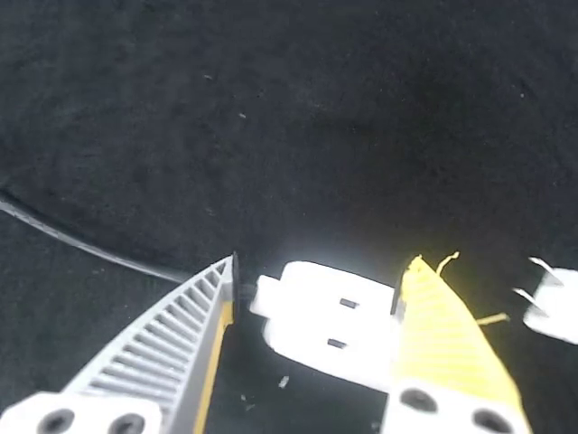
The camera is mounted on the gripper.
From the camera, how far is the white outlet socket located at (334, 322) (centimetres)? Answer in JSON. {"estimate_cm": 13}
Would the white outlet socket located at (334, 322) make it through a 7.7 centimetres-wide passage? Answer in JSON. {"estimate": true}
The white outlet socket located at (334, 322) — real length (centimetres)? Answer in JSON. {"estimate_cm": 4}
